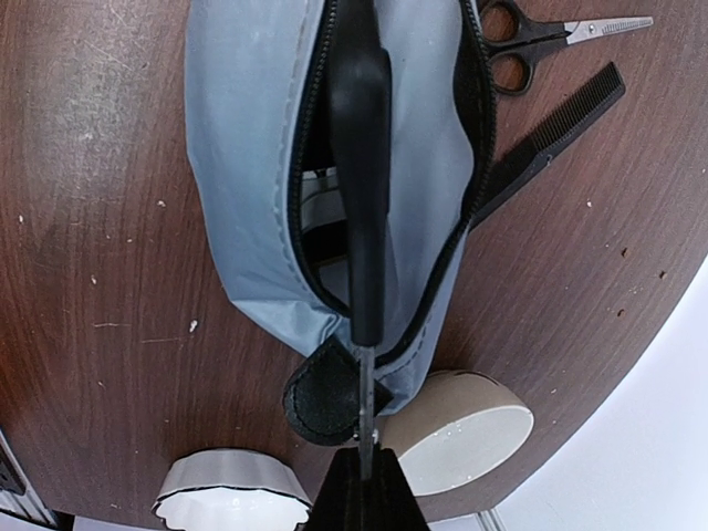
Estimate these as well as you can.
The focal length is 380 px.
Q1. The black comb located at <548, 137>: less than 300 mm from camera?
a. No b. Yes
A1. b

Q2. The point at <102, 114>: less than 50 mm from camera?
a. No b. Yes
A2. a

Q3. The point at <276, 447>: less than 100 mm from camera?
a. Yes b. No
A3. b

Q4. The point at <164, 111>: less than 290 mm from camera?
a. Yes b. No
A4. a

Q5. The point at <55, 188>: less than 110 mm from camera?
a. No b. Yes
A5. a

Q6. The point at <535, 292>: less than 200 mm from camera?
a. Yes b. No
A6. b

